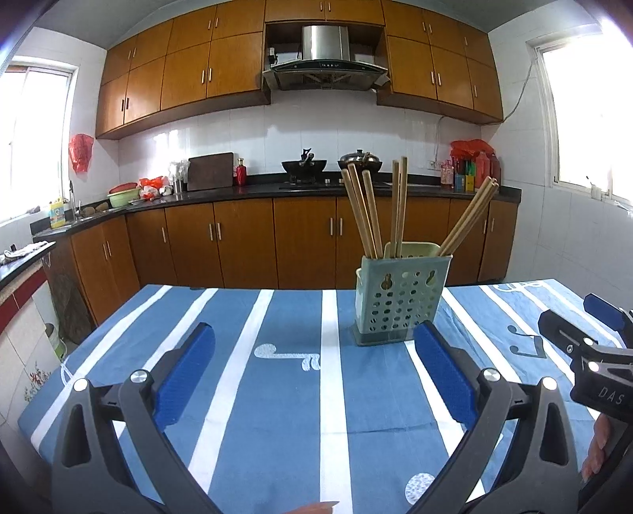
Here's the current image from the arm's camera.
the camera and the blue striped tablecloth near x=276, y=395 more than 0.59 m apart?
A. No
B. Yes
A
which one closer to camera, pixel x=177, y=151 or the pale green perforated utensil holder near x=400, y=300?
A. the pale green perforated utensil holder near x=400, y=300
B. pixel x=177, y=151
A
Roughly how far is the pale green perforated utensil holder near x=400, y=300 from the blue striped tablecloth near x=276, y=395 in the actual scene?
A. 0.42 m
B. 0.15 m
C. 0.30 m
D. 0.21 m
D
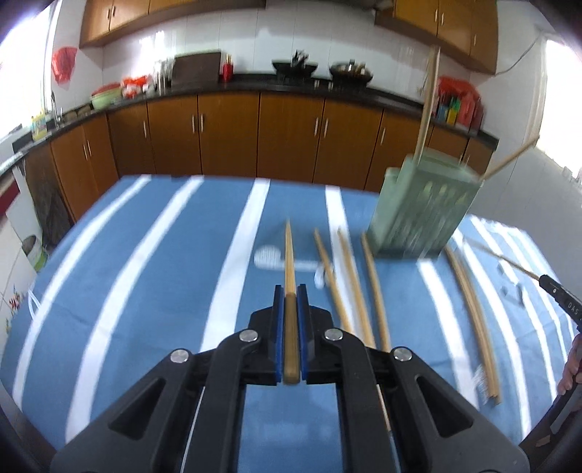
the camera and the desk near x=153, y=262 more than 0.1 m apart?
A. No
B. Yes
B
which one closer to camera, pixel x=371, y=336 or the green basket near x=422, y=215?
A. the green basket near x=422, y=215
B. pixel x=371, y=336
B
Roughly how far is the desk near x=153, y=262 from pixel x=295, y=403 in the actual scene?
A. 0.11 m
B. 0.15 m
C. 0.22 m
C
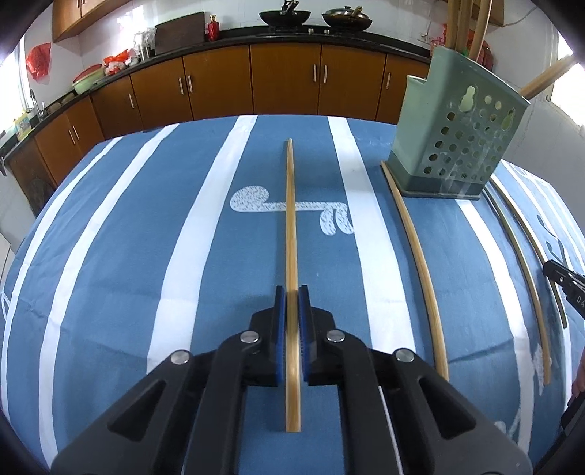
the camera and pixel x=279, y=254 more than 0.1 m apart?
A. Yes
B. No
A
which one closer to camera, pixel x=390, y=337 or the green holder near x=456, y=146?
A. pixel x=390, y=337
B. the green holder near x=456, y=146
A
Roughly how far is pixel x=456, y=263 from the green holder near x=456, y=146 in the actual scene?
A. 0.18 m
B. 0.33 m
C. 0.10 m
C
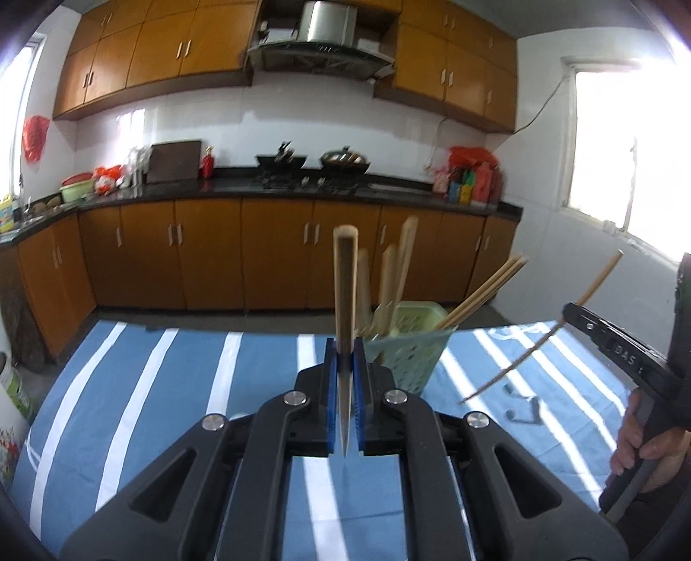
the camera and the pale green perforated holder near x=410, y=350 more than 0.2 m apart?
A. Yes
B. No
A
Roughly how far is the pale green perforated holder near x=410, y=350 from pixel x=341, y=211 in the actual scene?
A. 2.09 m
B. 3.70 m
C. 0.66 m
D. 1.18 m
D
